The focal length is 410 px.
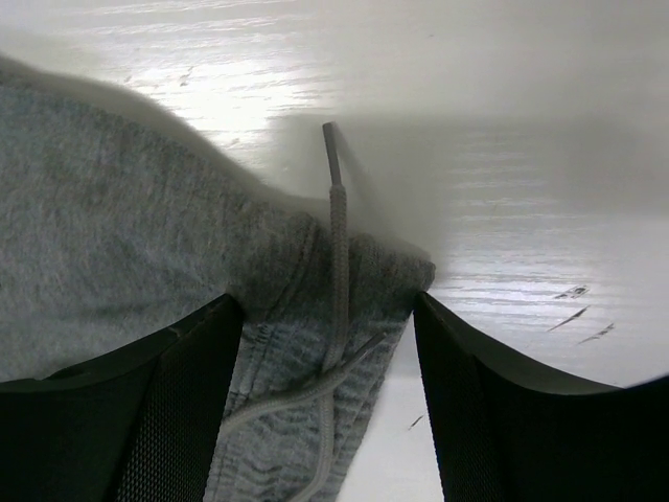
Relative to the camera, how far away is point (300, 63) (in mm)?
130

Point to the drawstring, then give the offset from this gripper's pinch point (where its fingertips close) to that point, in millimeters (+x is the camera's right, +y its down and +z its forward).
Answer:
[337, 241], offset (4, -21, -8)

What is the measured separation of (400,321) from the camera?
0.511ft

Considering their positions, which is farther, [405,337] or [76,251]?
[405,337]

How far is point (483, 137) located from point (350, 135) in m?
0.044

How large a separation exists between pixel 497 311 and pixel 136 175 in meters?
0.141

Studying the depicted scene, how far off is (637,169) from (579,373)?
8.6 centimetres

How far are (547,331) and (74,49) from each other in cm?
19.8

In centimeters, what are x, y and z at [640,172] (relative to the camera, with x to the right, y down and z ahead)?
(9.9, -2.5, 13.5)

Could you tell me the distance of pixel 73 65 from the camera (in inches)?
5.31

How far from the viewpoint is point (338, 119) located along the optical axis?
0.445ft

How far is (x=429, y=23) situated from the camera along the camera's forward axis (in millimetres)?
122

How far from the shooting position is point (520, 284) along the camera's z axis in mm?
155

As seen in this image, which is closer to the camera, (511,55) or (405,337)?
(511,55)

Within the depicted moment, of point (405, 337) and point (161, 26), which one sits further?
point (405, 337)

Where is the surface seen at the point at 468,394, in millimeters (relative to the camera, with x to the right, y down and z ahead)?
(25, 30, 83)

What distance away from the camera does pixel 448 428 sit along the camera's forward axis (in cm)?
9.9

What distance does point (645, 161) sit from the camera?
0.439ft
